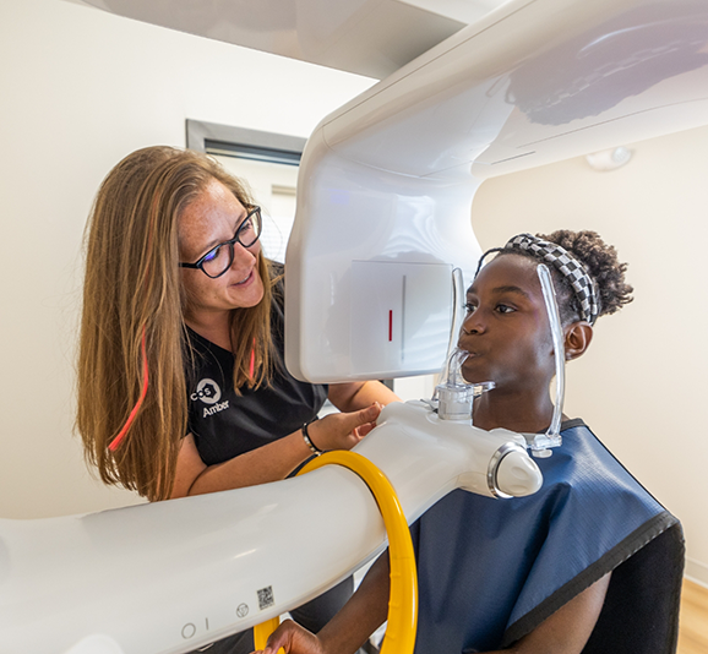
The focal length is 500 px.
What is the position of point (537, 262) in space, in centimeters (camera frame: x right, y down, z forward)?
(26, -9, 72)

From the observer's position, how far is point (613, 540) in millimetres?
574

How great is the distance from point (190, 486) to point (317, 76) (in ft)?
5.28

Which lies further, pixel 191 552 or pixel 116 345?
pixel 116 345

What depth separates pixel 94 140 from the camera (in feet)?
5.08

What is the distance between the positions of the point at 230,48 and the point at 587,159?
1.23 metres

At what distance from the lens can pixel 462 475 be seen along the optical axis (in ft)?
1.54

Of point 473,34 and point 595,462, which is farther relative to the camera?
point 595,462

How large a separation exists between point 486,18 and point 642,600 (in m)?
0.68

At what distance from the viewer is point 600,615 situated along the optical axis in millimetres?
684

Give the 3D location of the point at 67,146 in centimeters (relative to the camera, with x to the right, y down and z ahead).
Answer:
(-87, -55, 151)

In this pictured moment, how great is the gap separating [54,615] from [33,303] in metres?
1.46

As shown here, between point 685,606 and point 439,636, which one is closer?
point 439,636

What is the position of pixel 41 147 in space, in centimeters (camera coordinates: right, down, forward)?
(-93, -53, 147)

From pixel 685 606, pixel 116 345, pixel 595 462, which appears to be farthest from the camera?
pixel 685 606

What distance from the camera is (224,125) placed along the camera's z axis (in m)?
1.75

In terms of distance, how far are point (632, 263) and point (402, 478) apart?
1674mm

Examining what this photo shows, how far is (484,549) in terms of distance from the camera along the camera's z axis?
71 centimetres

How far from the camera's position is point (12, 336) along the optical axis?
148cm

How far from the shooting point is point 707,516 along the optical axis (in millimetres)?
1894

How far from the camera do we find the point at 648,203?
1.60 m

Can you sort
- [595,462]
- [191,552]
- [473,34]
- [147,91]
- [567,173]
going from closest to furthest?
[191,552], [473,34], [595,462], [567,173], [147,91]

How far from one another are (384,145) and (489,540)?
1.81 ft
